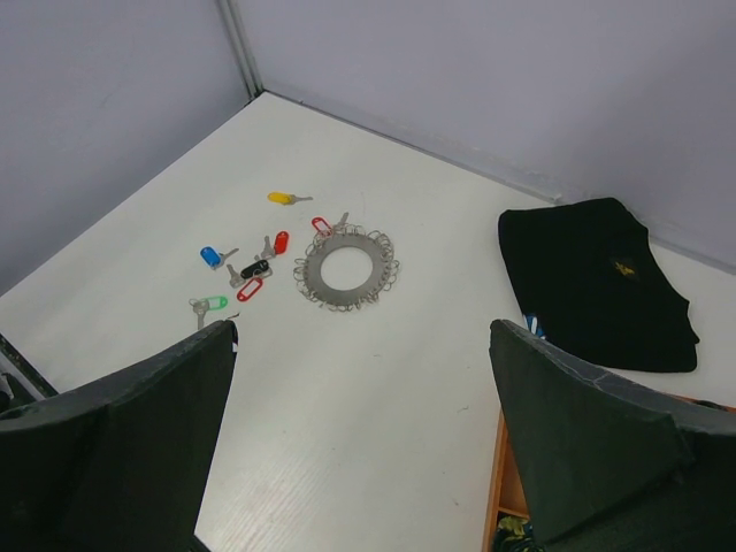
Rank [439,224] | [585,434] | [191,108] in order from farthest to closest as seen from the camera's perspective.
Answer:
[191,108] > [439,224] > [585,434]

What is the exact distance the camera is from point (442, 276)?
69.4cm

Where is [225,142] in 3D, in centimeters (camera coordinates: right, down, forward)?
(-29.6, -28.3, 93.5)

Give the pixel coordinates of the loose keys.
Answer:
[209, 257]

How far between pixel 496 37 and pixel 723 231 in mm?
430

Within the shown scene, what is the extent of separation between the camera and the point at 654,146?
612 mm

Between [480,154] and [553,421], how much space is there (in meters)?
0.770

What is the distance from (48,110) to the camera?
743 millimetres

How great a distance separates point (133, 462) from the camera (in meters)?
0.084

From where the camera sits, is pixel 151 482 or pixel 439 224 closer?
pixel 151 482

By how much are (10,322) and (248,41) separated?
0.712 m

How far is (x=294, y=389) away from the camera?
61.2 cm

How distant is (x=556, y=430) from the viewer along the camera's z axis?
0.099 meters

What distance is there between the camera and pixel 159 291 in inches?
28.71

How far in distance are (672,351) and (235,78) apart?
3.246 ft

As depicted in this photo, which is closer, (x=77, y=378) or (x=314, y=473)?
(x=314, y=473)

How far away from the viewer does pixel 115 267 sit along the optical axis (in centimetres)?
76.7

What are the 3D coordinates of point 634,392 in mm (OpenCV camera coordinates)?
(52, 23, 87)
